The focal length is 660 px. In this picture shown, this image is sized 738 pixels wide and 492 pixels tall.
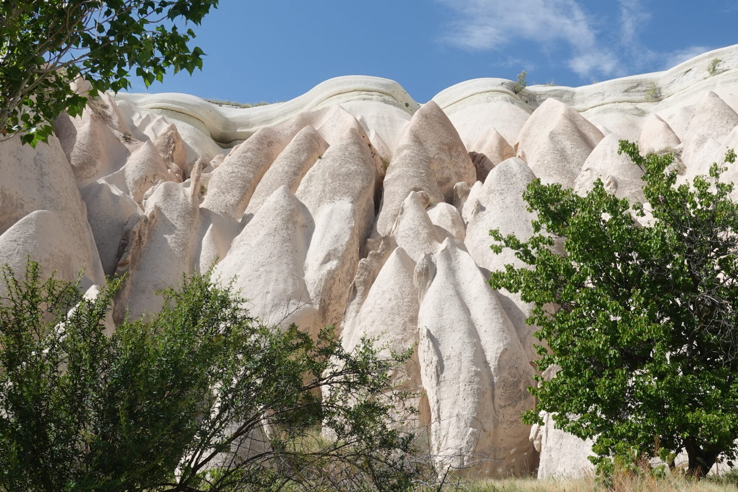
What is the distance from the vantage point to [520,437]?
519 inches

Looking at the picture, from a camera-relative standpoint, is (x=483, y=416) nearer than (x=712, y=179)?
Yes

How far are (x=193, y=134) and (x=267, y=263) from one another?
1486 cm

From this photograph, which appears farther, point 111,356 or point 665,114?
point 665,114

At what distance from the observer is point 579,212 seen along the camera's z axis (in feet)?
31.6

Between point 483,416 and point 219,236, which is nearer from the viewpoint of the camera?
point 483,416

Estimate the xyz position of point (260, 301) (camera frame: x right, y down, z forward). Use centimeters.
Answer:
(-270, 141, 1656)

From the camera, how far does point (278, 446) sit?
17.3 ft

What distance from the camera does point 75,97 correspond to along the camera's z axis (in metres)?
4.61

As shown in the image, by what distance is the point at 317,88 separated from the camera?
34.6m

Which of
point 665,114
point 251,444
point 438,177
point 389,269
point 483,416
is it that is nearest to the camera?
point 251,444

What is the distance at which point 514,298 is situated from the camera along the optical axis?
1547cm

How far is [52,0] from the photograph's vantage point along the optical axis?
4451mm

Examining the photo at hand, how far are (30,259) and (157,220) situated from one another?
14.1 m

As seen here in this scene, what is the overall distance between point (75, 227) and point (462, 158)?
13.2m

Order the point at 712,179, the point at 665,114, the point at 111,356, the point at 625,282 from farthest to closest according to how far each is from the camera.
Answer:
the point at 665,114 > the point at 712,179 > the point at 625,282 > the point at 111,356

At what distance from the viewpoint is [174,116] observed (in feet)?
104

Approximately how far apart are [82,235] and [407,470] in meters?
14.1

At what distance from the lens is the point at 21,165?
17.7 meters

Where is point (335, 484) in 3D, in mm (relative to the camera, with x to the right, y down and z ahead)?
(-280, 2020, 5504)

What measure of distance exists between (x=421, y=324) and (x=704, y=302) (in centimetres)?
620

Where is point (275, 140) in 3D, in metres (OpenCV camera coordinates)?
(-3.49, -3.91, 25.24)

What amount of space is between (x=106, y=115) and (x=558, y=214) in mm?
20547
